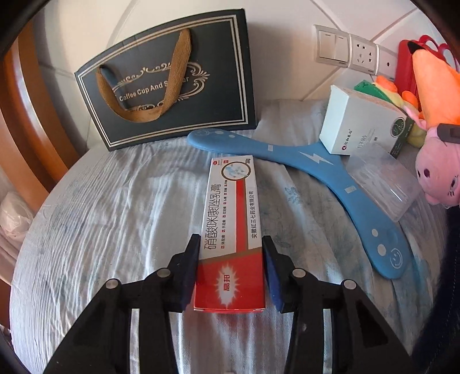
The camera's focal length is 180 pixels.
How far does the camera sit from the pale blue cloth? The depth is 16.0cm.
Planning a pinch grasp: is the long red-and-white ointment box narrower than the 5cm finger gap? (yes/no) yes
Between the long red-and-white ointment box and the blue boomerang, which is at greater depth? The blue boomerang.
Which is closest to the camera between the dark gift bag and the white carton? The white carton is nearer.
